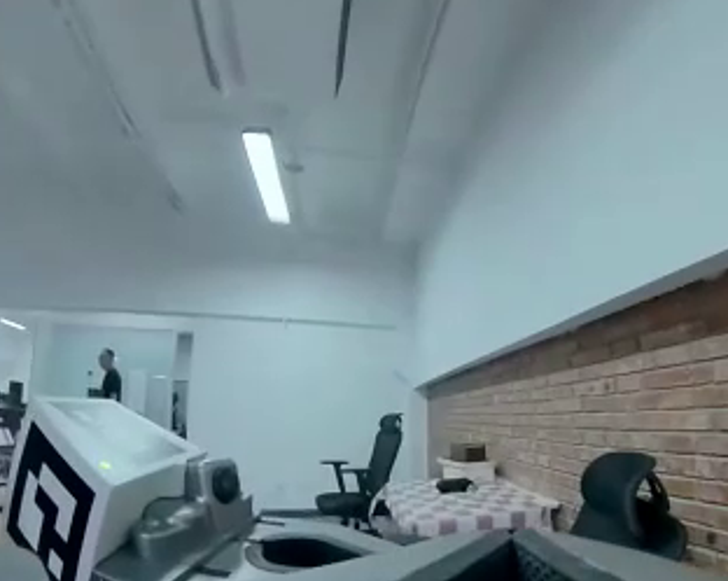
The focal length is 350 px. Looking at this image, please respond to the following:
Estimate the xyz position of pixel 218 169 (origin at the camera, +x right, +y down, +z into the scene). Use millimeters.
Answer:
(-1472, -1189, 3686)

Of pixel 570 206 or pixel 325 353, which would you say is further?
pixel 325 353

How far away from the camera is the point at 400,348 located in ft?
13.15

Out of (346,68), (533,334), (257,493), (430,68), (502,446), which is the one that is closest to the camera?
(533,334)

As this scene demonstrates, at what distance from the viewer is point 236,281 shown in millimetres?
4225

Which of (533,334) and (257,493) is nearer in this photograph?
(533,334)

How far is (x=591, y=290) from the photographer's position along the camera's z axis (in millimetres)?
867

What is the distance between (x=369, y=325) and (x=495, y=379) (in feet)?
7.59

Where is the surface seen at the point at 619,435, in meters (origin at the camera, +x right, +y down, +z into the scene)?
(0.740, 0.429, 0.793)

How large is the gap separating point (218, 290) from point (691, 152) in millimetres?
4324

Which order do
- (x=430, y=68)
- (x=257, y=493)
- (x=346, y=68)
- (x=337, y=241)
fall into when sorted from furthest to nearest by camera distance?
1. (x=337, y=241)
2. (x=257, y=493)
3. (x=346, y=68)
4. (x=430, y=68)

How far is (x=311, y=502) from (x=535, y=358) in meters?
3.17

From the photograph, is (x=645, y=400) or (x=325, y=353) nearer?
(x=645, y=400)

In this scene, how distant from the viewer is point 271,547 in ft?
0.49

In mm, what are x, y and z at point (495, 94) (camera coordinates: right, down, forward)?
(719, -1262, 2031)

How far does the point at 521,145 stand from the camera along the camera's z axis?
1525 millimetres

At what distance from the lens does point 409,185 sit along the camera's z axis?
3.25 metres

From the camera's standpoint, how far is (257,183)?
10.035 ft

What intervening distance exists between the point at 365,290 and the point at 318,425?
5.173 feet

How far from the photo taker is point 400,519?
3.652 feet

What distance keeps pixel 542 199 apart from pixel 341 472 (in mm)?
2632

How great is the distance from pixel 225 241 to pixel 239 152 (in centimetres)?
123.8

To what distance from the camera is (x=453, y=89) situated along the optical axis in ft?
7.20
